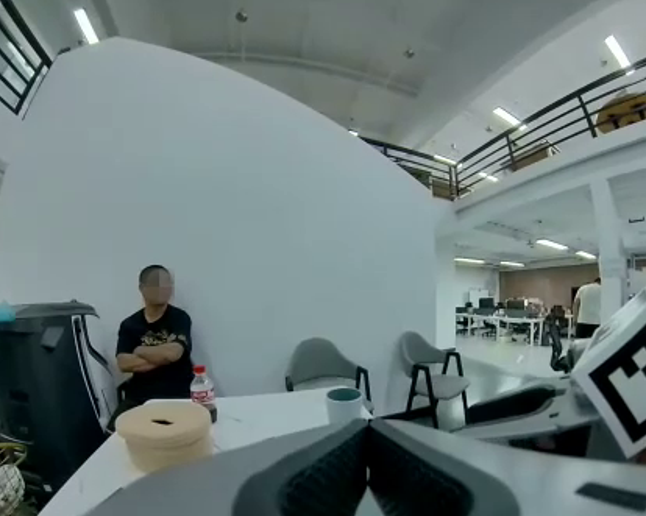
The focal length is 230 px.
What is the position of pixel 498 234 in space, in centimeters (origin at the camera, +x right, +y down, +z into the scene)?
(350.2, -60.9, 402.5)

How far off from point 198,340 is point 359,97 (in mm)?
6392

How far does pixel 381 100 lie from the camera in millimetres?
5526

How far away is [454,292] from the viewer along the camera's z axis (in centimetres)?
488.9

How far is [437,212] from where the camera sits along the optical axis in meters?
3.951

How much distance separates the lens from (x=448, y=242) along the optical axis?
5.072 metres

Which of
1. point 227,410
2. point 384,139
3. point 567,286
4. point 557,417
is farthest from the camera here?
point 384,139

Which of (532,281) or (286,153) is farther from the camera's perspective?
(532,281)

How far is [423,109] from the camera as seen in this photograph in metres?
5.159

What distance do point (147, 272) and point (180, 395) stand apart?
72.2cm

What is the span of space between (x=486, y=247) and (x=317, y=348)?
539.0 cm

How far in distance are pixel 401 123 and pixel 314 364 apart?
669.5cm

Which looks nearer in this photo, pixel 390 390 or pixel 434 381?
pixel 434 381

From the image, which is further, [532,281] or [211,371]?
[532,281]

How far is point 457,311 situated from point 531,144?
13.674ft

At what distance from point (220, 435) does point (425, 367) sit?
1260 millimetres

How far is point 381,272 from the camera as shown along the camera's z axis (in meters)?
1.770

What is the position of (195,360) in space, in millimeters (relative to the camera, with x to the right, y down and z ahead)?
(-853, 636, 1385)

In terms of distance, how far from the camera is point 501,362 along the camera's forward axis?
121.22 inches

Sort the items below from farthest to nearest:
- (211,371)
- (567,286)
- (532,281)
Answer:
(532,281)
(567,286)
(211,371)

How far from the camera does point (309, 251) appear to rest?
1674 millimetres

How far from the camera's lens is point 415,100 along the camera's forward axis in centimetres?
529.3

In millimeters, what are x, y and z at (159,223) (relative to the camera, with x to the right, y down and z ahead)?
(-1092, -259, 1487)
